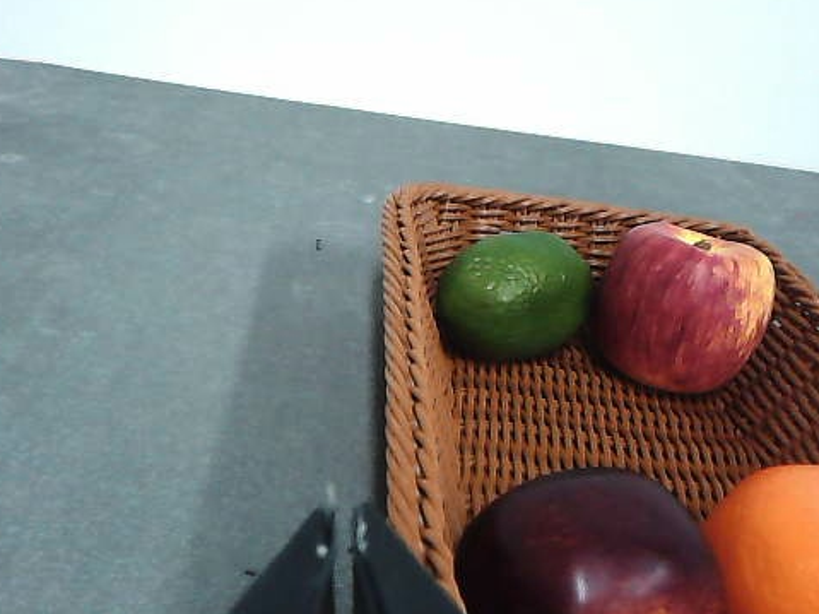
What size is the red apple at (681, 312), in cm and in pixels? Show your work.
Actual size ≈ 6.8 cm
Edge pixels: (661, 387), (703, 235)
Size in pixels = √((703 − 661)² + (387 − 235)²) = 158 px
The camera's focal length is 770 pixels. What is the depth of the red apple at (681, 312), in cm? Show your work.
Depth = focal length × actual size ÷ size in pixels = 770 × 6.8 ÷ 158 = 33.1 cm
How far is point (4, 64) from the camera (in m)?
0.701
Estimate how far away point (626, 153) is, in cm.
71.9
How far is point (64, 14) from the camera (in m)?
0.682
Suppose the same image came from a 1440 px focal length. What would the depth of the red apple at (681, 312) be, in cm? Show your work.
Depth = focal length × actual size ÷ size in pixels = 1440 × 6.8 ÷ 158 = 62.0 cm
